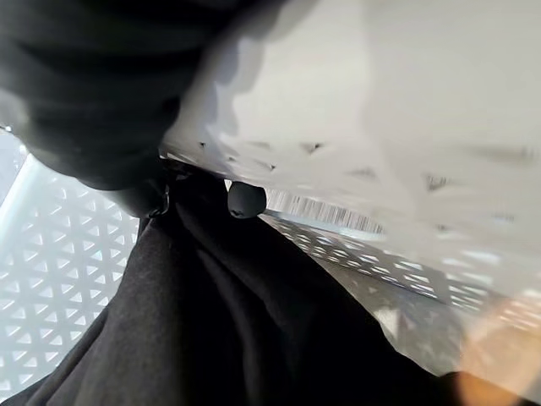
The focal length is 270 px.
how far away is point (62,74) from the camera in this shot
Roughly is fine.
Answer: 4 centimetres
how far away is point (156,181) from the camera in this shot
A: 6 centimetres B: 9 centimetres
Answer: B: 9 centimetres
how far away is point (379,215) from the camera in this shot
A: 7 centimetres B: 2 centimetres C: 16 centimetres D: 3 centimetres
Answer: A: 7 centimetres
